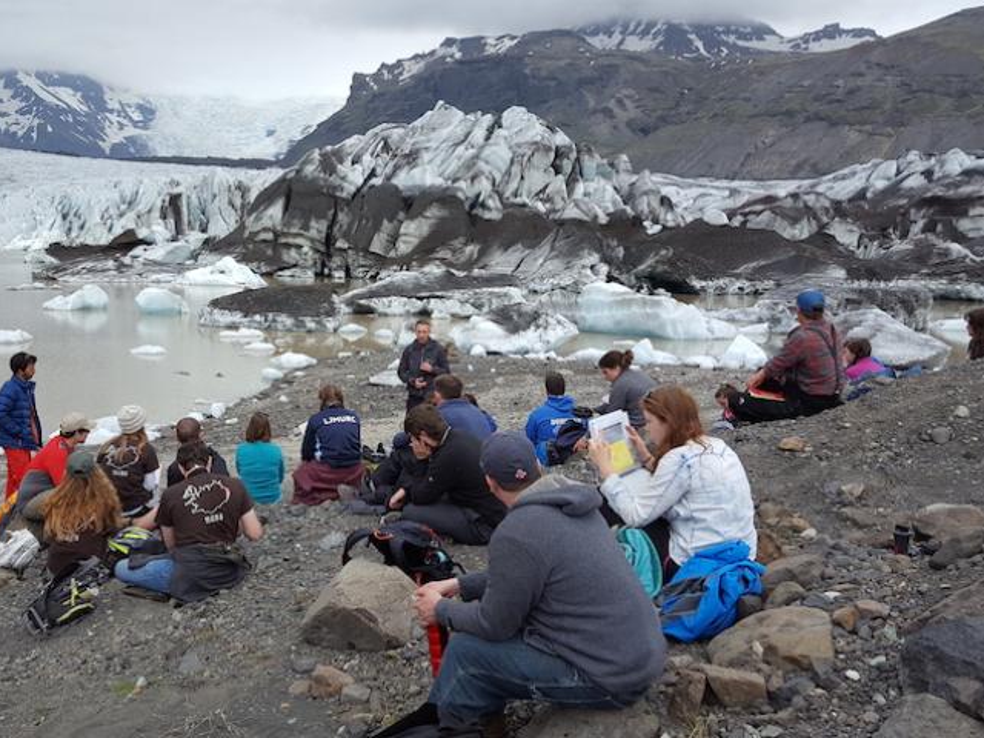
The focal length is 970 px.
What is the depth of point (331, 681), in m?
4.004
